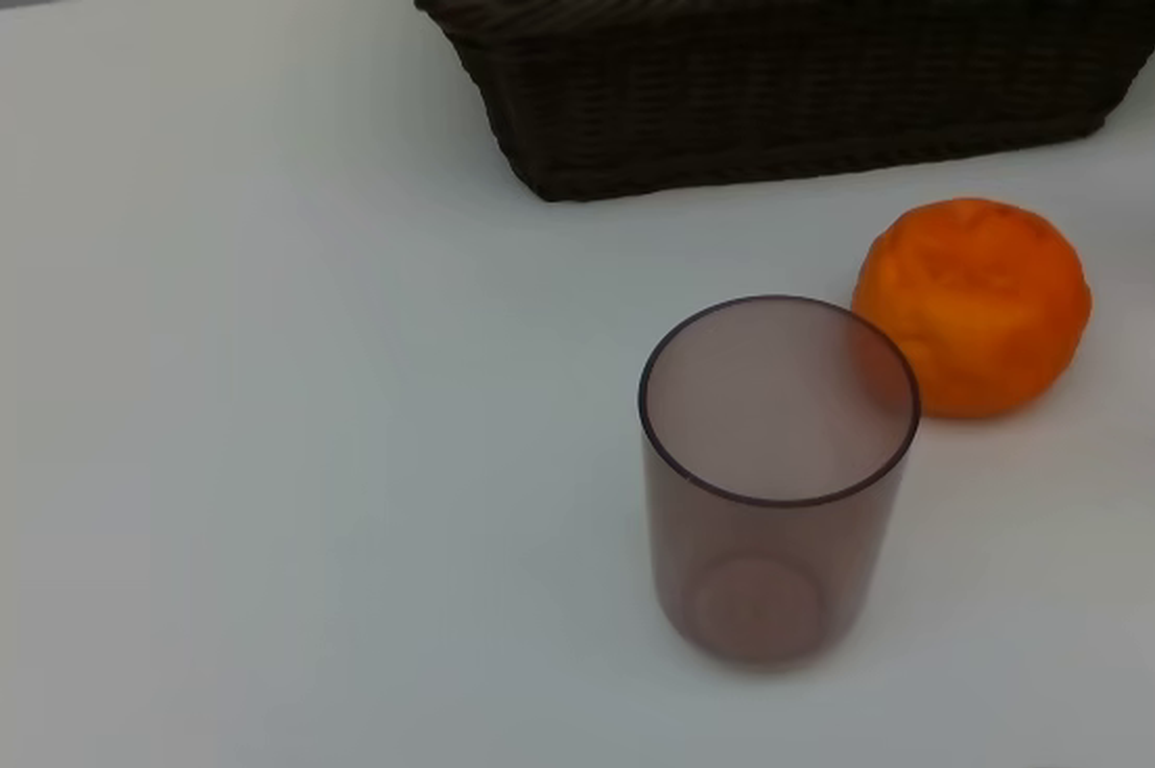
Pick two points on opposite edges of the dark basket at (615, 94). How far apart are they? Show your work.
Physical size ≈ 24.6 cm
Edge pixels: (485, 100), (1120, 100)
Size in pixels = 1120 - 485 = 635 px
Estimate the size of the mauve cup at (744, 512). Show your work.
Physical size ≈ 10.9 cm
Edge pixels: (703, 647), (810, 300)
Size in pixels = √((810 - 703)² + (647 - 300)²) = 363 px
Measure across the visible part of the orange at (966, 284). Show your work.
Physical size ≈ 7.5 cm
Edge pixels: (914, 210), (1043, 392)
Size in pixels = √((1043 - 914)² + (392 - 210)²) = 223 px
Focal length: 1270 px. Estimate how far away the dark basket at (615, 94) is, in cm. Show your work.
Distance = focal length · physical size / size in pixels = 1270 · 24.6 / 635 = 49.2 cm
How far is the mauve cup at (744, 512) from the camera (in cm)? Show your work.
Distance = focal length · physical size / size in pixels = 1270 · 10.9 / 363 = 38.1 cm
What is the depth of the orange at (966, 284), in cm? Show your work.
Distance = focal length · physical size / size in pixels = 1270 · 7.5 / 223 = 42.7 cm
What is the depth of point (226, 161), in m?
0.544
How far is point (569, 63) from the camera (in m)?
0.450
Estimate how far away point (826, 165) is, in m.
0.512
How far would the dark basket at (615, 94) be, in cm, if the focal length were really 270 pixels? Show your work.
Distance = focal length · physical size / size in pixels = 270 · 24.6 / 635 = 10.5 cm
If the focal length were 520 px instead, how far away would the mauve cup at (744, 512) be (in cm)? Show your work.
Distance = focal length · physical size / size in pixels = 520 · 10.9 / 363 = 15.6 cm
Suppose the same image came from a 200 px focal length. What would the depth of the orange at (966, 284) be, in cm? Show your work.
Distance = focal length · physical size / size in pixels = 200 · 7.5 / 223 = 6.7 cm
